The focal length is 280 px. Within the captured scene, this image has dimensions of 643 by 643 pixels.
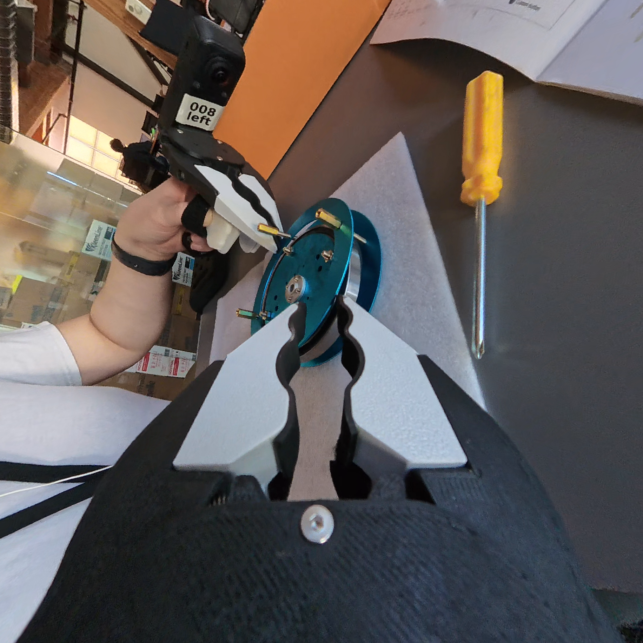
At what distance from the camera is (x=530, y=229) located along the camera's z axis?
121 millimetres

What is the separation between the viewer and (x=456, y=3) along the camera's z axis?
16.8cm

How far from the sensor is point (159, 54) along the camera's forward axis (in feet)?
6.464

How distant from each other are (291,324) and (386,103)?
0.210 metres

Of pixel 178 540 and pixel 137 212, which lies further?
pixel 137 212

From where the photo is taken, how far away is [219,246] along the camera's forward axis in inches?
10.53

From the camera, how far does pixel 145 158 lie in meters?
5.038

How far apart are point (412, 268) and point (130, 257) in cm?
32.1

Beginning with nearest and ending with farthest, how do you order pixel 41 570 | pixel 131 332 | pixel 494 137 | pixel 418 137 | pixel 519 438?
pixel 519 438 → pixel 494 137 → pixel 418 137 → pixel 41 570 → pixel 131 332

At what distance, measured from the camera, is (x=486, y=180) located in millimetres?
127

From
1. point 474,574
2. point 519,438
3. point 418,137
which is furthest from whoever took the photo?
point 418,137

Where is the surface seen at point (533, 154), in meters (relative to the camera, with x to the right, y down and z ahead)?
(0.095, -0.075, 0.129)

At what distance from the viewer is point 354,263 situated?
6.40 inches

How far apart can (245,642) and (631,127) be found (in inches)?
7.16

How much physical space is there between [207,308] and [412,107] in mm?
343

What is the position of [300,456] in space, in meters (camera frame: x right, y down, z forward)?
(-0.014, 0.087, 0.180)

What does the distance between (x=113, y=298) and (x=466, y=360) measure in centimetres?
42.9

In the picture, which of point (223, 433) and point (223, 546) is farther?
point (223, 433)

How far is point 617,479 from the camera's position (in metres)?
0.083

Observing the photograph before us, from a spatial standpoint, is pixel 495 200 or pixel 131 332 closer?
pixel 495 200

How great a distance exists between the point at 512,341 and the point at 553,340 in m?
0.013

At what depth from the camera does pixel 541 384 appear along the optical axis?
10.3 cm

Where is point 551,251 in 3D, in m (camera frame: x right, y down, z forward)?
(0.091, -0.028, 0.113)
